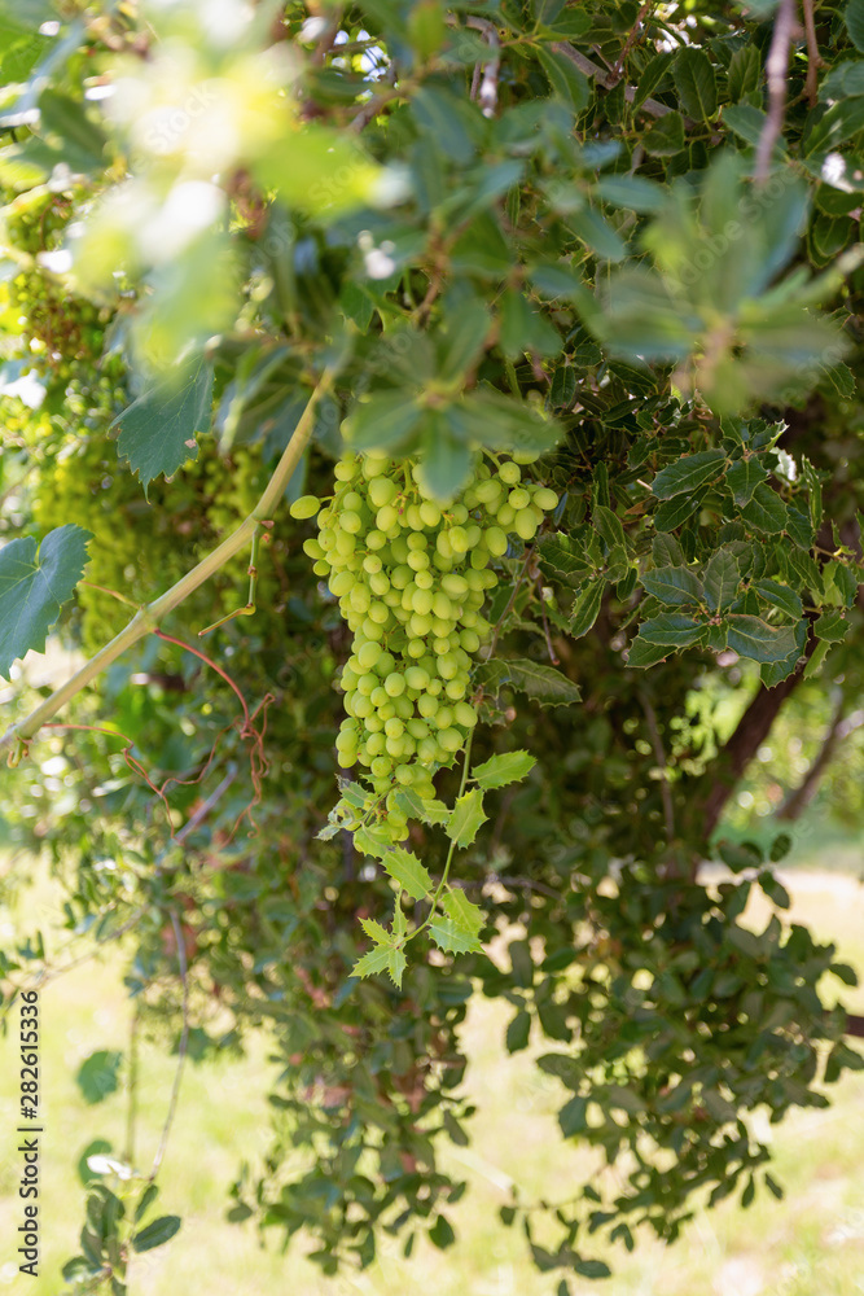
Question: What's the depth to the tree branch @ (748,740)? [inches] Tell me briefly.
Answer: 48.8 inches.

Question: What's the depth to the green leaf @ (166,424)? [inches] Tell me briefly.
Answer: 30.1 inches.

